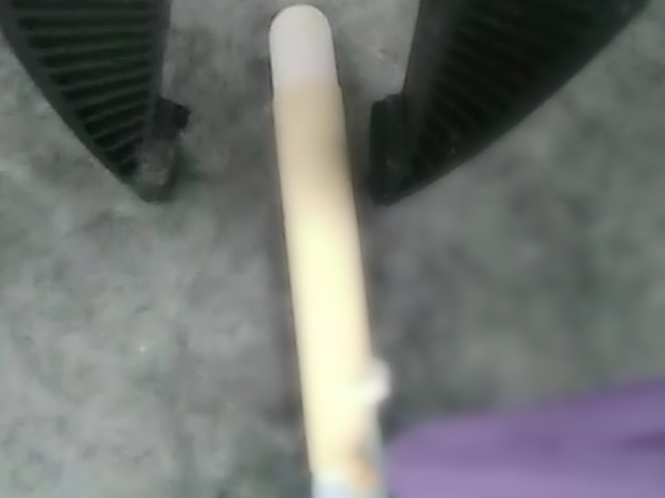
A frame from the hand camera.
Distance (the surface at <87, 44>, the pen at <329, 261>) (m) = 0.05
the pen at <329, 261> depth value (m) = 0.11
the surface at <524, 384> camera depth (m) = 0.12
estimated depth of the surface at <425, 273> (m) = 0.12
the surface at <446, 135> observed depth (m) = 0.11
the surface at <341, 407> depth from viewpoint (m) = 0.11
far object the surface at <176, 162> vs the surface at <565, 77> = surface at <176, 162>
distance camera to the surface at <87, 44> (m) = 0.09
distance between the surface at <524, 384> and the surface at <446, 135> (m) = 0.05
